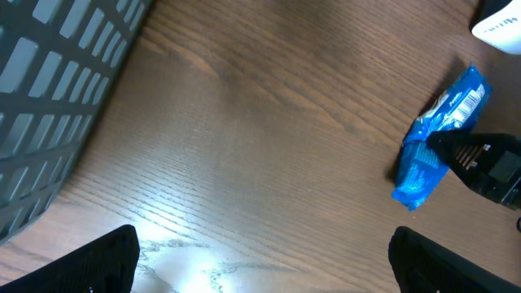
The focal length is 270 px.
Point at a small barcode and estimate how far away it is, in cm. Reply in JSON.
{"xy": [461, 113], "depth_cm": 30.5}
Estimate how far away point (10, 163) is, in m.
0.16
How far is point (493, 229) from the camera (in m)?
0.37
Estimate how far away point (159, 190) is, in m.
0.29
